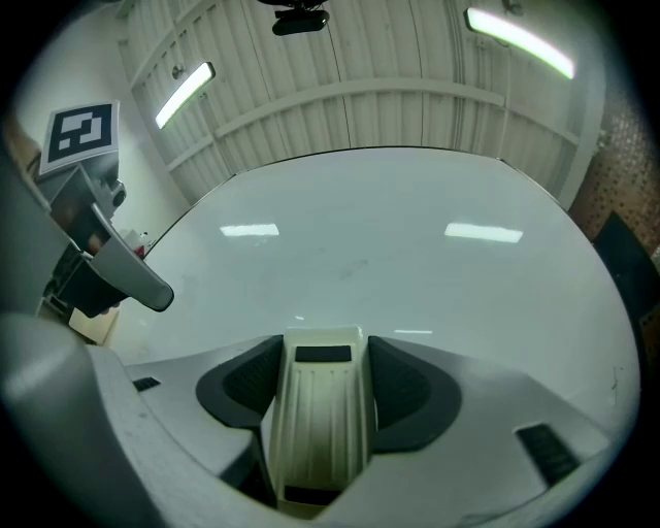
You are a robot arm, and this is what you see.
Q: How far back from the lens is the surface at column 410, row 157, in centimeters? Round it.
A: Approximately 33 centimeters
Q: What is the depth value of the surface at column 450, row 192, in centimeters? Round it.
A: Approximately 20 centimeters
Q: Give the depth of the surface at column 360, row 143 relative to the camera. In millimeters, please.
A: Approximately 1225 millimeters
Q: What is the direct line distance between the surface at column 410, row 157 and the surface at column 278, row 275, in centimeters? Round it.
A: Approximately 43 centimeters
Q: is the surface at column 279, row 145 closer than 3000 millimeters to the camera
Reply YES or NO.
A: YES
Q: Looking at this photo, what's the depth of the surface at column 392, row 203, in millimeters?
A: Approximately 197 millimeters
